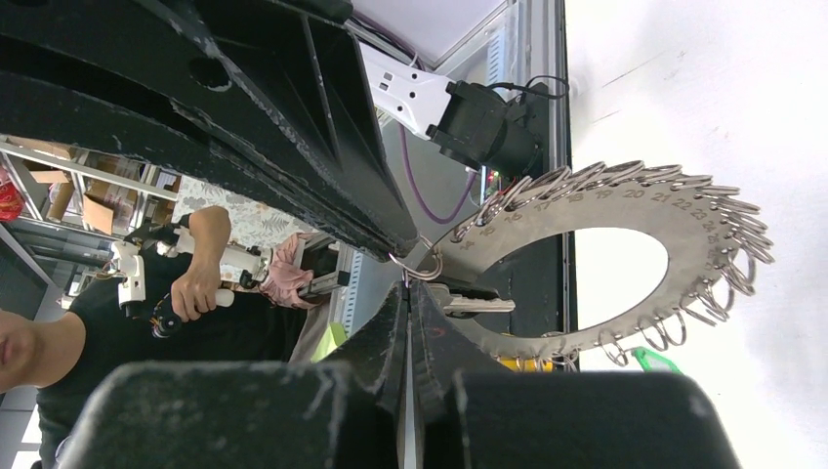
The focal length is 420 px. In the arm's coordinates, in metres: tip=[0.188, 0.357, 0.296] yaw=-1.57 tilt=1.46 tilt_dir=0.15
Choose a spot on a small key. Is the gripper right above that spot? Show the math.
Small key: at (455, 303)
Going straight down, the gripper lands at: (737, 376)
Gap right in the picture: about -0.007 m
Gap up in the picture: about 0.002 m
Picture right, in the arm's axes = (cos(yaw), sin(yaw)) = (cos(-1.57), sin(-1.57)) = (0.001, -1.000)
Picture up, in the arm's axes = (-sin(yaw), cos(yaw)) = (1.000, 0.001)
Move = gap right * picture right + gap up * picture up = -0.007 * (0.001, -1.000) + 0.002 * (1.000, 0.001) = (0.002, 0.007) m
New position = tip + move = (0.188, 0.357) + (0.002, 0.007) = (0.190, 0.364) m
Length of the move = sqrt(0.002^2 + 0.007^2) = 0.007 m
Lined up (within 0.02 m)? 0.007 < 0.02, so yes
